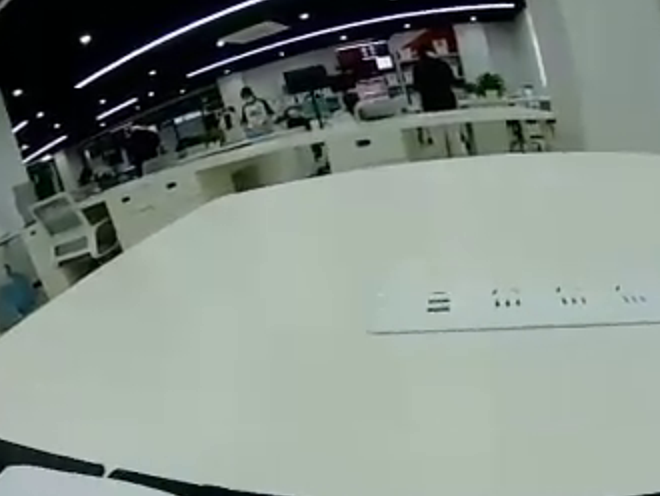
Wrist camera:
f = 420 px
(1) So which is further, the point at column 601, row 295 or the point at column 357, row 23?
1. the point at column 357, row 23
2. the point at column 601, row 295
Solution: 1
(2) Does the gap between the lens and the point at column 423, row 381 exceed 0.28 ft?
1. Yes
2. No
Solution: 1
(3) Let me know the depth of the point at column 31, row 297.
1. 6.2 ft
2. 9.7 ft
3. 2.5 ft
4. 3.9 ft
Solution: 2
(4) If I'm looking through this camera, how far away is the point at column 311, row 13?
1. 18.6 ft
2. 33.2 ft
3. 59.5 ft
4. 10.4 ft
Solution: 1
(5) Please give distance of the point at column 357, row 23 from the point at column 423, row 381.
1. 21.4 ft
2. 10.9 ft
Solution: 1
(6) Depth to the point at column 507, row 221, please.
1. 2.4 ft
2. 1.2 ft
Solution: 2
